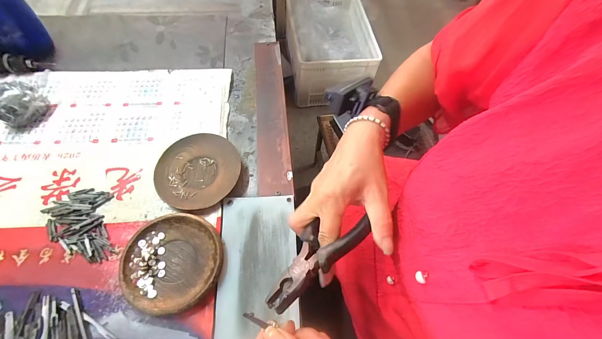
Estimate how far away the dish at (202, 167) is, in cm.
38.8
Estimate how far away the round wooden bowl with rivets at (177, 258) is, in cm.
32.7
